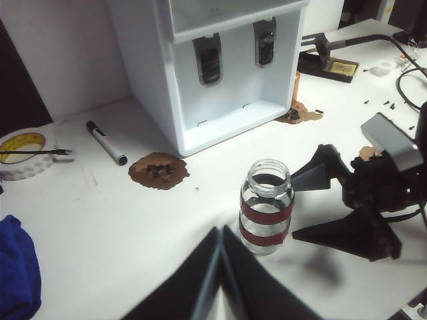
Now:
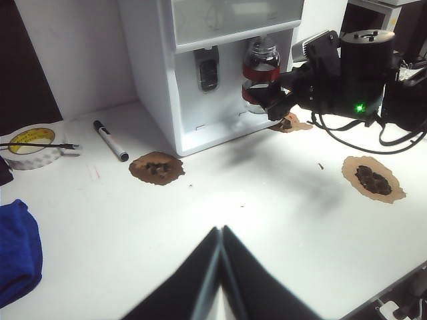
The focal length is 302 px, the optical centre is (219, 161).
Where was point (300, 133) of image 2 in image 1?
[310, 124]
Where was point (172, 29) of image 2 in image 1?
[168, 16]
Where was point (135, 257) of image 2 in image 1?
[142, 273]
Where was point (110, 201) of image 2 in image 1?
[110, 211]
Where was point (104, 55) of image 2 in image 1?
[93, 49]
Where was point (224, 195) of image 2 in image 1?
[234, 197]
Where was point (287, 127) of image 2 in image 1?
[295, 118]
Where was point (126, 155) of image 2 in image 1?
[124, 157]
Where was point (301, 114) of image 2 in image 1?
[308, 102]
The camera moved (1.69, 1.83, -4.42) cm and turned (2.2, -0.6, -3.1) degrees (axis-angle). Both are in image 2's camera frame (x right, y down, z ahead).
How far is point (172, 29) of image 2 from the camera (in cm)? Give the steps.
In image 1: (168, 16)
Lens distortion: small
With the camera's turn undone = (168, 16) rotated by (-2.2, 0.6, 3.1) degrees = (180, 28)
Disparity in x = 180 − 172 = 8 px, too small to triangulate
Depth by eye ≈ 41.5 cm
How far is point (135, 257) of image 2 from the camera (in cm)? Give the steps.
In image 1: (142, 273)
Lens distortion: small
With the camera's turn undone = (142, 273) rotated by (-2.2, 0.6, 3.1) degrees = (138, 282)
Disparity in y = 282 − 257 = 25 px
Pixels from centre = 282 − 161 = 121 px
Depth = (focal length × move down − pixels from centre × move ahead) ÷ disparity = (302 × 1.83 − 121 × (-4.42)) ÷ 25 = (552.66 − (-534.82)) ÷ 25 = 1087.48 ÷ 25 = 43.5 cm
